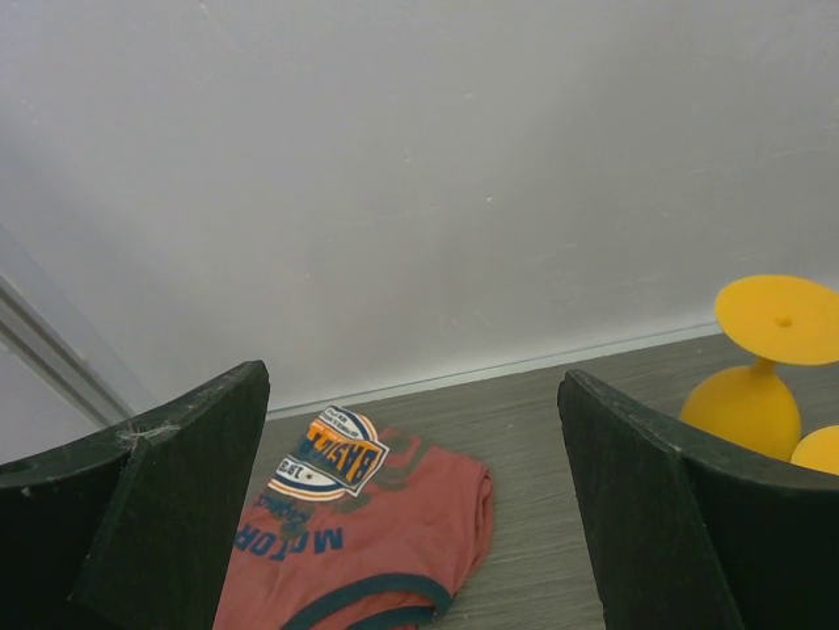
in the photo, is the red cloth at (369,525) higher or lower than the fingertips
lower
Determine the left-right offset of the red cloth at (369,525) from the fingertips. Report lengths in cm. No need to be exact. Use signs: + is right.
-5
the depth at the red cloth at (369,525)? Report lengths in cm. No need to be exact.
51
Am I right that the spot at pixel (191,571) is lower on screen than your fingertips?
yes
